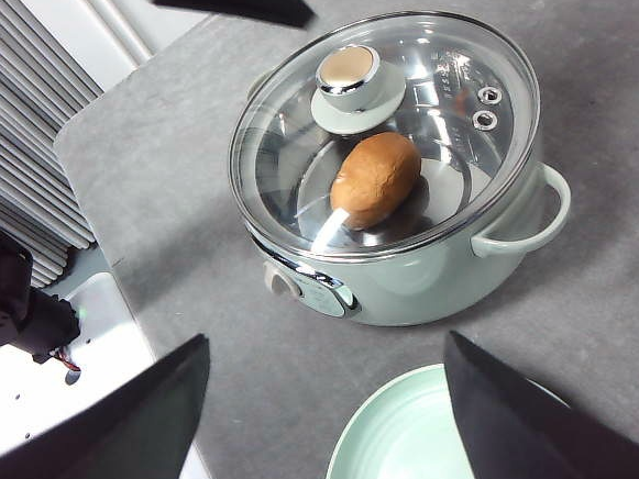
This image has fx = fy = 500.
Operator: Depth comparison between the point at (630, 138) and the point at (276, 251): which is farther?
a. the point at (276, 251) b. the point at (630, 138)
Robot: b. the point at (630, 138)
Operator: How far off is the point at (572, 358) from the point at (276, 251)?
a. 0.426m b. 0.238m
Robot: b. 0.238m
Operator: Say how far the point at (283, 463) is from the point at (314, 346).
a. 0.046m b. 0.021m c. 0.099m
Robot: c. 0.099m
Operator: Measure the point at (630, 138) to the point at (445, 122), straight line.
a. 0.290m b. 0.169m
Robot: b. 0.169m
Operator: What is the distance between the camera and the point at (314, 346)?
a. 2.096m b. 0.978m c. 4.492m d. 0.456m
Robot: d. 0.456m
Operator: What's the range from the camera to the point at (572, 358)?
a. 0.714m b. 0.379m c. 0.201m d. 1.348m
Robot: b. 0.379m
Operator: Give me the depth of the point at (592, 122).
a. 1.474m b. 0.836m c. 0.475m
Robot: c. 0.475m
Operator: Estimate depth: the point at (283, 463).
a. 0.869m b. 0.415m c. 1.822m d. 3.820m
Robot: b. 0.415m
